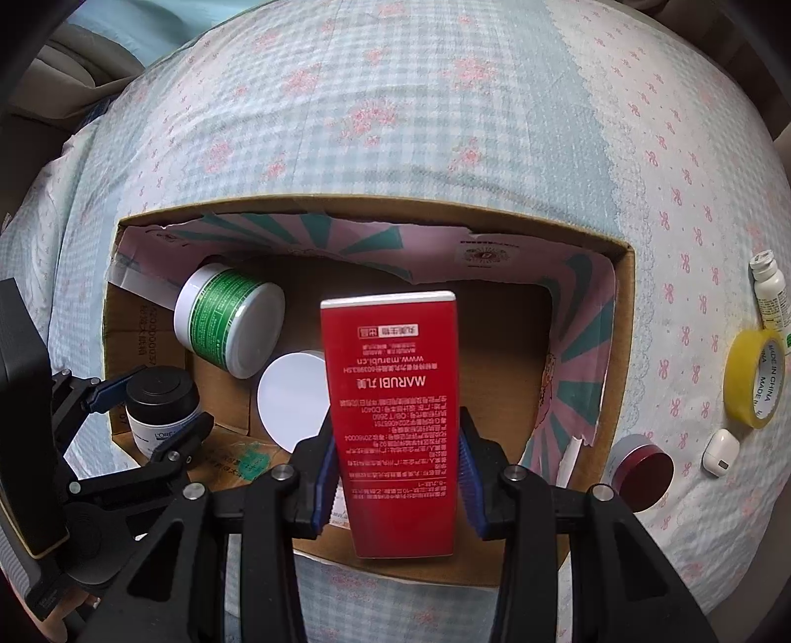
Width-wise, the red carton comes in at 4.0 cm.
The camera depth at the red carton is 9.0 cm.
